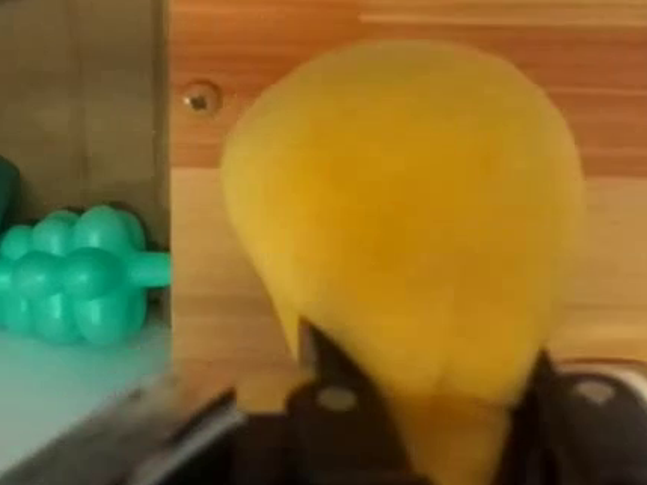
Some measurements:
(1) Checking: how far is the green bumpy toy seen at (65, 280) from pixel (468, 327)?
A: 4.4 in
B: 7.6 in
Solution: B
(2) Checking: how far is pixel (29, 172) from pixel (573, 202)?
A: 12.6 in
B: 8.7 in
C: 4.2 in
D: 6.1 in
Solution: B
(3) Checking: how far is pixel (110, 285) from pixel (0, 223)?
A: 1.4 in
B: 1.9 in
C: 2.8 in
D: 3.9 in
Solution: B
(4) Checking: how far is pixel (483, 112) from pixel (341, 240)?
A: 1.1 in
B: 1.8 in
Solution: A
